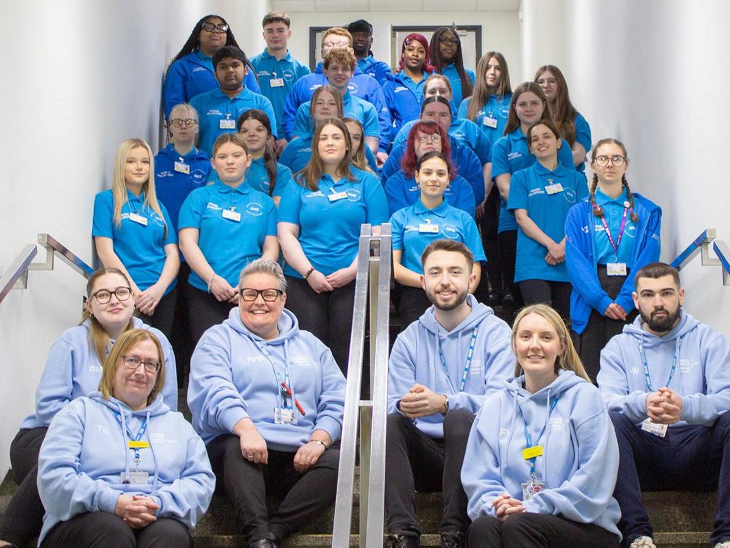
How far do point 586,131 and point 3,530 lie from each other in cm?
461

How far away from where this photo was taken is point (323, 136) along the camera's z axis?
5.53 meters

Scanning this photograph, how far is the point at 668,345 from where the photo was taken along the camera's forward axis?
4299mm

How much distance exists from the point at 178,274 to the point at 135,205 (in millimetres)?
409

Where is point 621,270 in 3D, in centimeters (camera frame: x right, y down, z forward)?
(125, -1, 517)

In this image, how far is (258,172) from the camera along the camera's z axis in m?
6.18

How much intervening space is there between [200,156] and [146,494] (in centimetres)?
319

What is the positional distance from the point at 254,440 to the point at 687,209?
269 centimetres

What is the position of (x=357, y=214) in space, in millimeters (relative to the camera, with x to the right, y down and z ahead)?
(-40, -301, 5368)

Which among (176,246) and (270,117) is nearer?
(176,246)

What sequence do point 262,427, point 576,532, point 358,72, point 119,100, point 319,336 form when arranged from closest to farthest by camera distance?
point 576,532
point 262,427
point 319,336
point 119,100
point 358,72

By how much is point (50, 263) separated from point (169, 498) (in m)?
1.57

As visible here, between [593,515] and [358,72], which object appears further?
[358,72]

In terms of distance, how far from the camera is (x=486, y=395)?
388 centimetres

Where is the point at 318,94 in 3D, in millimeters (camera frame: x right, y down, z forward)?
(-280, -1086, 6444)

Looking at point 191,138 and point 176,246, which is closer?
point 176,246

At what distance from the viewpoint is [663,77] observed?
19.3 ft

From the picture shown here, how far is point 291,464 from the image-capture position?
155 inches

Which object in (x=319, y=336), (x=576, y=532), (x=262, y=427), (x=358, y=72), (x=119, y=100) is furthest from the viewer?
(x=358, y=72)

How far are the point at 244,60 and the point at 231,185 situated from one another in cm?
172

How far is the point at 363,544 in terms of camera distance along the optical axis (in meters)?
3.34

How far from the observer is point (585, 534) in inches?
132

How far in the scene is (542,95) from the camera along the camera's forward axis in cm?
647
